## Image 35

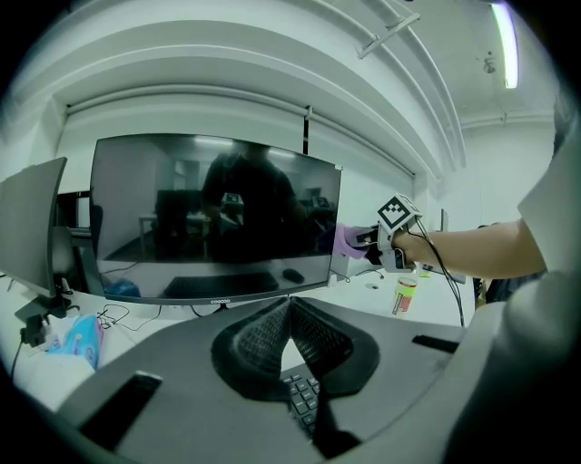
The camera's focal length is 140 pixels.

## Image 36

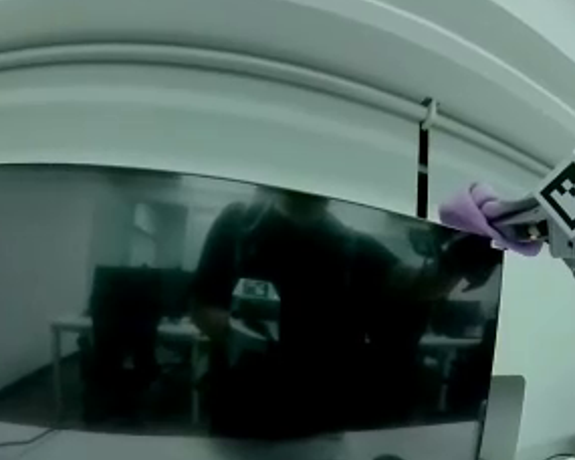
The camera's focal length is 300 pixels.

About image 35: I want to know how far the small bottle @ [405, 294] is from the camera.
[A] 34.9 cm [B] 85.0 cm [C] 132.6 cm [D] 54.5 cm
[A] 34.9 cm
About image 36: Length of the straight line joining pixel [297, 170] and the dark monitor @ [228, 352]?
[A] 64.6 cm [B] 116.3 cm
[A] 64.6 cm
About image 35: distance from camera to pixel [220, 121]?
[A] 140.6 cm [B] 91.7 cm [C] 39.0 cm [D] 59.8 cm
[D] 59.8 cm
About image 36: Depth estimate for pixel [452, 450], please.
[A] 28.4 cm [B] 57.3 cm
[A] 28.4 cm
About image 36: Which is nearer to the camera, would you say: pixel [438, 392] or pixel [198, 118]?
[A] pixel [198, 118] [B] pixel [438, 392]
[B] pixel [438, 392]
